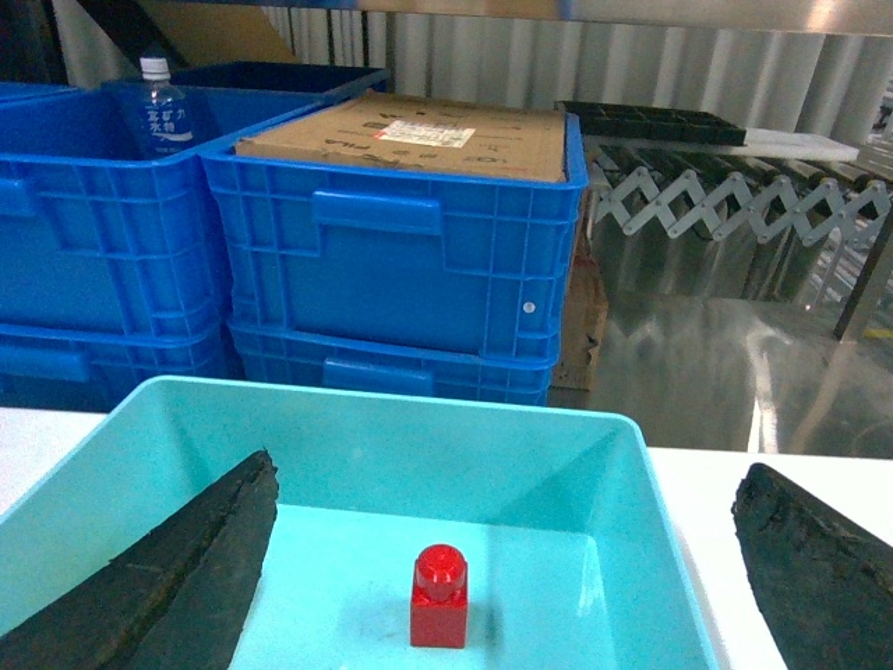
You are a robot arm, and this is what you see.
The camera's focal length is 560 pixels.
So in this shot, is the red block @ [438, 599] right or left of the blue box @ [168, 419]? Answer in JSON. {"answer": "right"}
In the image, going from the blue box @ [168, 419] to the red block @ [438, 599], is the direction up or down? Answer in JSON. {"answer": "down"}
